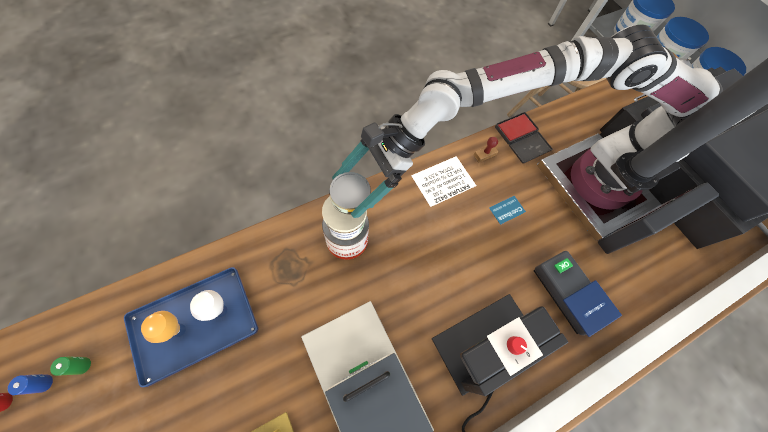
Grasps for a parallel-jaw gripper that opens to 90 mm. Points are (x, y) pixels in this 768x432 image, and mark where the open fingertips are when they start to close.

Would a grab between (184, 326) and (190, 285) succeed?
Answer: No

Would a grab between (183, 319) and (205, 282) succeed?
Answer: No

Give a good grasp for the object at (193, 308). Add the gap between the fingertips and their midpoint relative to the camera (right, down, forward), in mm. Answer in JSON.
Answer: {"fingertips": [[198, 325], [219, 287]], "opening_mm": 78, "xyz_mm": [-350, 181, 680]}

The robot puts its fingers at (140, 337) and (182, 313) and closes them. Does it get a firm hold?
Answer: Yes

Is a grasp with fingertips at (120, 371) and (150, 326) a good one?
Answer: No

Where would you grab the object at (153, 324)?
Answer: [[154, 348], [171, 306]]

